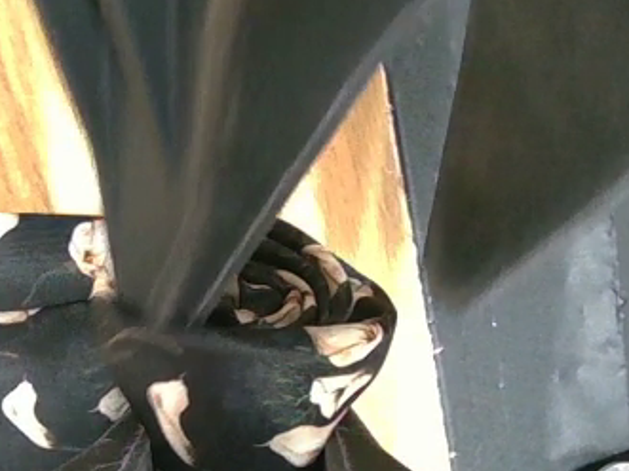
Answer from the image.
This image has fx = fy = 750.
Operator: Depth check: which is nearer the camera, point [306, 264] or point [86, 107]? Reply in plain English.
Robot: It's point [86, 107].
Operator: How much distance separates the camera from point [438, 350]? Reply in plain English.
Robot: 18.6 cm, roughly.
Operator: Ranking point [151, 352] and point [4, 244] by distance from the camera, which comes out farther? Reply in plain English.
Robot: Farther: point [4, 244]
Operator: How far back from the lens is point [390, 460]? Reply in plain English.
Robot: It's roughly 10.1 cm from the lens.
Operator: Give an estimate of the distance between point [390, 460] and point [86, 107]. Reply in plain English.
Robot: roughly 6.3 cm
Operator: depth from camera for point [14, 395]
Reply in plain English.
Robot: It's 12.8 cm away.
